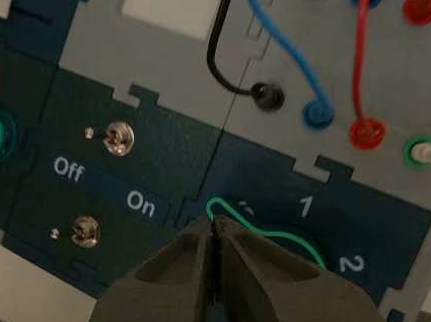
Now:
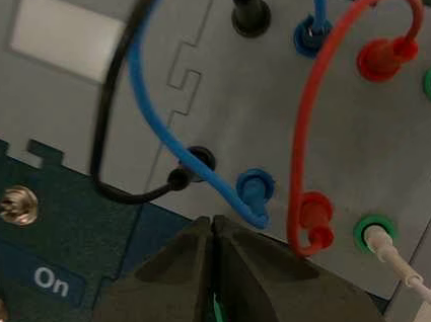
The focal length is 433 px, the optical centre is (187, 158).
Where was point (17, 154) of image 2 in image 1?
[120, 96]
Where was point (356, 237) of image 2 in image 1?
[404, 154]
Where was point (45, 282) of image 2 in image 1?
[135, 204]
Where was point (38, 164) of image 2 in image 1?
[136, 104]
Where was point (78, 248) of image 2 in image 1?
[165, 174]
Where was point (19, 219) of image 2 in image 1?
[118, 148]
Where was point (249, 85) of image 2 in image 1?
[314, 33]
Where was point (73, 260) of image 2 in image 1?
[160, 184]
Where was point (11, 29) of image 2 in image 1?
out of view
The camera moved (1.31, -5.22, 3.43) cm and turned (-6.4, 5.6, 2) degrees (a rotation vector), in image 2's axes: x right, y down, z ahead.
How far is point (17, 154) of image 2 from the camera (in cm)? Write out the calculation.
In image 1: (120, 96)
Lens distortion: small
Corrected for the turn = (120, 96) rotated by (6.4, -5.6, -2) degrees = (71, 47)
Shift in y = 47 − 154 = -107 px
Pixels from centre = 47 − 158 = -111 px
Depth = (focal length × move down − pixels from centre × move ahead) ÷ shift = (433 × (-5.22) − (-111) × 3.43) ÷ (-107) = (-2260.26 − (-380.73)) ÷ (-107) = -1879.53 ÷ (-107) = 17.6 cm
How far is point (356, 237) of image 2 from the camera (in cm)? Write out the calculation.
In image 1: (404, 154)
Lens distortion: small
Corrected for the turn = (404, 154) rotated by (6.4, -5.6, -2) degrees = (354, 100)
Shift in y = 100 − 237 = -137 px
Pixels from centre = 100 − 158 = -58 px
Depth = (focal length × move down − pixels from centre × move ahead) ÷ shift = (433 × (-5.22) − (-58) × 3.43) ÷ (-137) = (-2260.26 − (-198.94)) ÷ (-137) = -2061.32 ÷ (-137) = 15.0 cm
